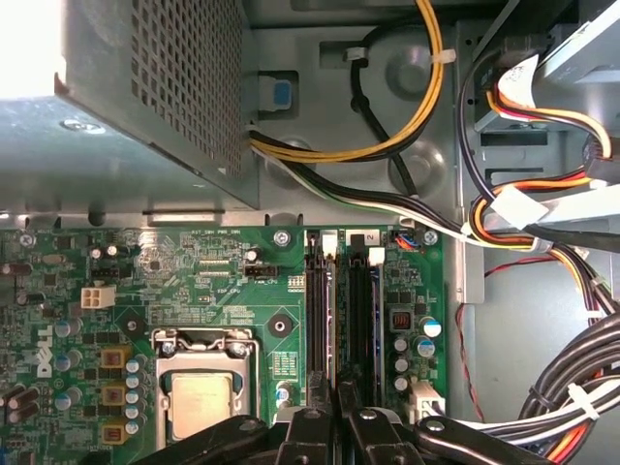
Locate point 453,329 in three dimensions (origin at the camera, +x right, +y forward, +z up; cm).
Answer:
(7.3, 19.3, -4.7)

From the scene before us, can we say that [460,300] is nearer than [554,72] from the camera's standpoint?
No

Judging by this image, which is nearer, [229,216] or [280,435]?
[280,435]

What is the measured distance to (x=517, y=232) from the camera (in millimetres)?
168

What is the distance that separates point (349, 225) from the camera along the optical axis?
19.4 cm

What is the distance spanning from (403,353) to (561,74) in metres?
0.13

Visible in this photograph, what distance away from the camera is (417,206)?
0.18 metres

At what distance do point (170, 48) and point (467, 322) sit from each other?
0.18 metres

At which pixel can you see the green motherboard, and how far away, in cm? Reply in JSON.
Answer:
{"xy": [214, 292], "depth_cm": 19.2}

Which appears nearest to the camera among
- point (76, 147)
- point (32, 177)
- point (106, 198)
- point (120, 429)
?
point (76, 147)

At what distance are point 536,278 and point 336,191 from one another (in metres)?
0.12

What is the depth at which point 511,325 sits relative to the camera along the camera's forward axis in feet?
0.65

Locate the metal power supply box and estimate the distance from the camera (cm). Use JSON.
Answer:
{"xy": [145, 107], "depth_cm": 7.6}

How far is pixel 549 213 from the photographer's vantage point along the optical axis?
11.7cm

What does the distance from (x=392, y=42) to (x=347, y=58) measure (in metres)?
0.03

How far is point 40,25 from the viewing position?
0.167 feet

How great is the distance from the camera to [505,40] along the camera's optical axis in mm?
128

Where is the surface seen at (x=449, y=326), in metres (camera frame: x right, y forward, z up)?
(0.071, 0.194, -0.045)

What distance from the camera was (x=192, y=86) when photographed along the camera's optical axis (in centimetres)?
10.3

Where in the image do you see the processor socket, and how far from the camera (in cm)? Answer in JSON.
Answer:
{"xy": [200, 397], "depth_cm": 18.4}
